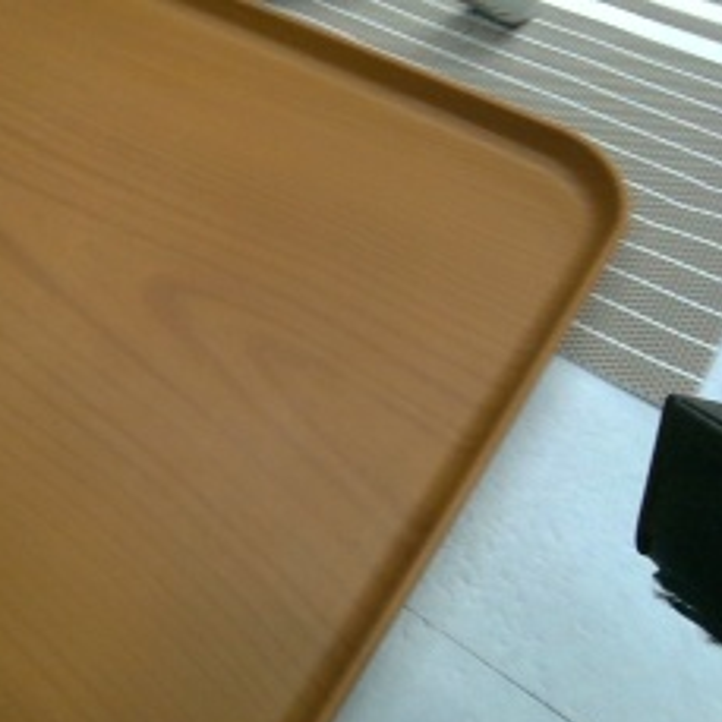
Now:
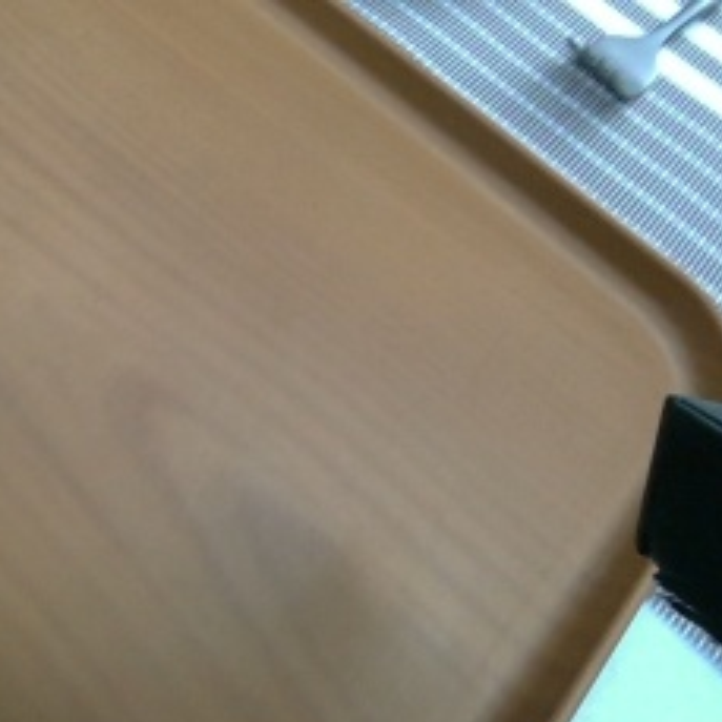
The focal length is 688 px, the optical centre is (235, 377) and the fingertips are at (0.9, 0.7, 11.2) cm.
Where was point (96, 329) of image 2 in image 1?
[131, 254]
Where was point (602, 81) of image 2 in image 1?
[493, 19]
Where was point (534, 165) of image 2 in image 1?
[438, 83]
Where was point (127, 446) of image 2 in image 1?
[165, 322]
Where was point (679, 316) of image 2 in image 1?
[571, 163]
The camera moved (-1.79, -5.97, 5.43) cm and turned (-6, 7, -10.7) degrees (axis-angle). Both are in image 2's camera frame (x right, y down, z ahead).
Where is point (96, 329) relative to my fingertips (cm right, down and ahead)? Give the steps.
Match in image 1: (131, 254)
Lens distortion: small
Corrected for the turn = (131, 254) rotated by (6, -7, 10.7) degrees = (73, 148)
Disparity in y = 148 - 329 = -181 px
Pixels from centre = 148 - 377 = -229 px
Depth = (focal length × move down - pixels from centre × move ahead) / disparity = (688 × (-5.97) - (-229) × 5.43) / (-181) = (-4107.36 - (-1243.47)) / (-181) = -2863.89 / (-181) = 15.8 cm
Right of the camera = (x - centre x) × depth / focal length = (96 - 235) × 15.8 / 688 = -3.2 cm
Down from the camera = (y - centre y) × depth / focal length = (329 - 377) × 15.8 / 688 = -1.1 cm
Offset = (right, down, depth) - fingertips = (-3.2, -1.1, 15.8) - (0.9, 0.7, 11.2) = (-4.1, -1.8, 4.6) cm
Between the fingers? no
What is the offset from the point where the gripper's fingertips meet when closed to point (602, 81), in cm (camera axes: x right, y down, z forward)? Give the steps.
Match in image 1: (493, 19)
Lens distortion: small
Corrected for the turn = (493, 19) rotated by (6, -7, 10.7) degrees = (481, -11)
Disparity in x = 481 - 602 = -121 px
Pixels from centre = 481 - 235 = 246 px
Depth = (focal length × move right - pixels from centre × move ahead) / disparity = (688 × (-1.79) - 246 × 5.43) / (-121) = (-1231.52 - 1335.78) / (-121) = -2567.3 / (-121) = 21.2 cm
Right of the camera = (x - centre x) × depth / focal length = (602 - 235) × 21.2 / 688 = 11.3 cm
Down from the camera = (y - centre y) × depth / focal length = (81 - 377) × 21.2 / 688 = -9.1 cm
Offset = (right, down, depth) - fingertips = (11.3, -9.1, 21.2) - (0.9, 0.7, 11.2) = (10.4, -9.8, 10.0) cm
Between the fingers? no
